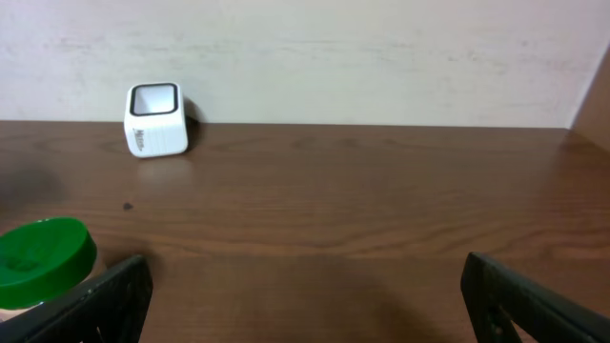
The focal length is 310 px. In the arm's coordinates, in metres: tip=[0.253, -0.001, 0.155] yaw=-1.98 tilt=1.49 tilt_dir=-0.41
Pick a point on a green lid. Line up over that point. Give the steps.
Green lid: at (48, 249)
Spot straight below the gripper: below the picture
Offset right in the picture ≈ -0.176 m
Offset up in the picture ≈ 0.089 m
Picture right, in the arm's axes = (cos(yaw), sin(yaw)) = (cos(-1.98), sin(-1.98)) = (-0.398, -0.917)
Picture up, in the arm's axes = (-sin(yaw), cos(yaw)) = (0.917, -0.398)
Move = offset right * picture right + offset up * picture up = -0.176 * (-0.398, -0.917) + 0.089 * (0.917, -0.398) = (0.152, 0.126) m
Goal = tip + move = (0.253, -0.001) + (0.152, 0.126) = (0.405, 0.125) m
Distance to move = sqrt(0.152^2 + 0.126^2) = 0.197 m
Lined up before moving (within 0.02 m)? 0.197 >= 0.02, so no
